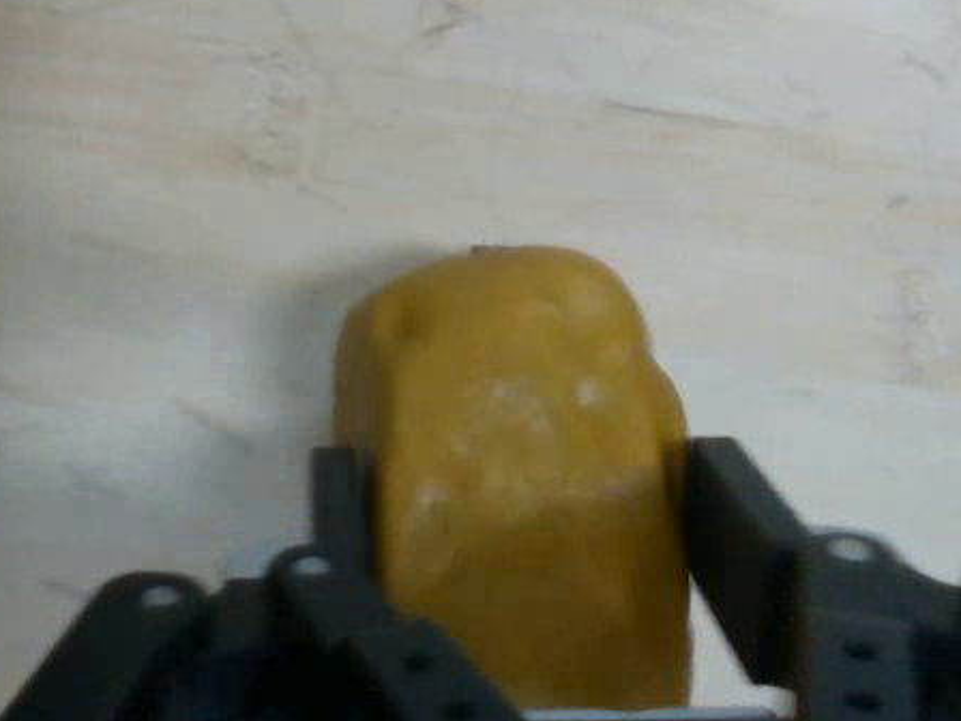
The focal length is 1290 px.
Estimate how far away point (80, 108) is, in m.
0.241
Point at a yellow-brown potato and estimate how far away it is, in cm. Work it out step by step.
Pixel: (528, 471)
Endpoints: (373, 482), (684, 476)
Apparent size = √((684 - 373)² + (482 - 476)²) = 311 px
Physical size ≈ 4.5 cm
Depth = focal length × physical size / apparent size = 1290 × 4.5 / 311 = 18.7 cm
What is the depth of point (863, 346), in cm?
25.8
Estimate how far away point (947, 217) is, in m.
0.266
